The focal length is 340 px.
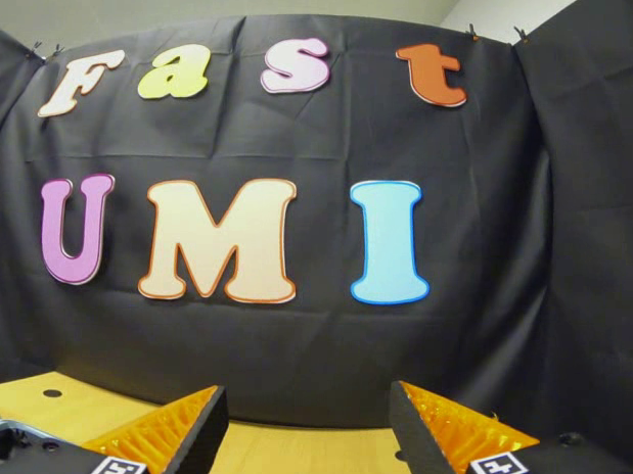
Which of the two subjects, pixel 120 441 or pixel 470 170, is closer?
pixel 120 441

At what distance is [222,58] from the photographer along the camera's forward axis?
2.702 feet

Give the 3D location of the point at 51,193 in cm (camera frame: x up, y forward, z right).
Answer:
(14.8, 70.9, -76.3)

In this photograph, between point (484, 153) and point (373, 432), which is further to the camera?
point (484, 153)

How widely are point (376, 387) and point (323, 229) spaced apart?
16.91 inches

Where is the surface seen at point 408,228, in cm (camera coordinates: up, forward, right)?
(2.3, 72.9, 21.1)

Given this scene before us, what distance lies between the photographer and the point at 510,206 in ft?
2.44

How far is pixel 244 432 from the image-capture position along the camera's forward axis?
0.60 metres

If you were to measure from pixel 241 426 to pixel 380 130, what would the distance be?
0.90 m

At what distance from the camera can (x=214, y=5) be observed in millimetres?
1875

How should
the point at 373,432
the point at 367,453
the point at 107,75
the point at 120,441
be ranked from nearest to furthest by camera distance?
the point at 120,441 → the point at 367,453 → the point at 373,432 → the point at 107,75

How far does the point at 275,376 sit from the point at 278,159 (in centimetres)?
57.4

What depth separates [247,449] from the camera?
531mm

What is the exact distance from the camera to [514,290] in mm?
710

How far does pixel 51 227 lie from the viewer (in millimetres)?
691

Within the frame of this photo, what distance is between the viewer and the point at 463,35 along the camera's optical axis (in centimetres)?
88.1

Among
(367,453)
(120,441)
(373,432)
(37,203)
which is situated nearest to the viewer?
(120,441)

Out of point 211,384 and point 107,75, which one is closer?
point 211,384

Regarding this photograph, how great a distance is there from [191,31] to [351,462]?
1458mm

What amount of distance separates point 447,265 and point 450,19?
7.666 feet

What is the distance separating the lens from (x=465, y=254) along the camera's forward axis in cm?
71.1

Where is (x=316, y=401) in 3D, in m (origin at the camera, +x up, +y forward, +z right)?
(-0.424, 0.656, 0.001)

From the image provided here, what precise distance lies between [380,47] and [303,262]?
78.5 centimetres
